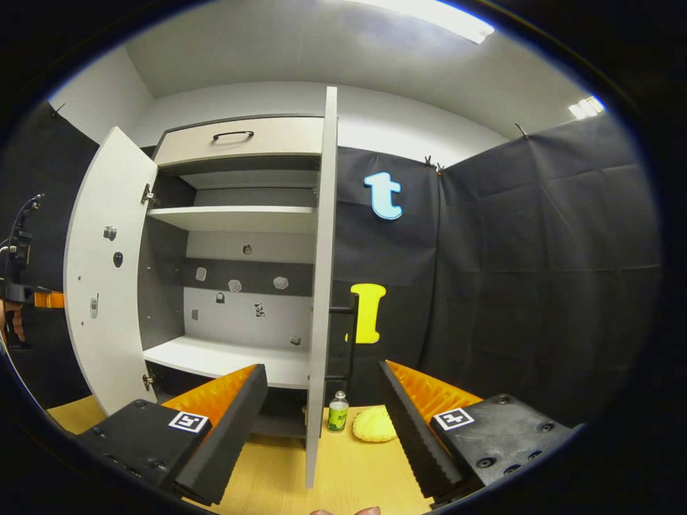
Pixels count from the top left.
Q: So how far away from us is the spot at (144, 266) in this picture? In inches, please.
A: About 15.2 inches.
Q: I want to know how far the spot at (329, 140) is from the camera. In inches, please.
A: About 8.6 inches.
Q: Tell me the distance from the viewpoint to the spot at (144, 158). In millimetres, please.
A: About 319 millimetres.
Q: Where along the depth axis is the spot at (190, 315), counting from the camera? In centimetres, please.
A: About 58.3 centimetres.
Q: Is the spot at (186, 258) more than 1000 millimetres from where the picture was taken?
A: No.
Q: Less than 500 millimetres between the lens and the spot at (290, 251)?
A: No.
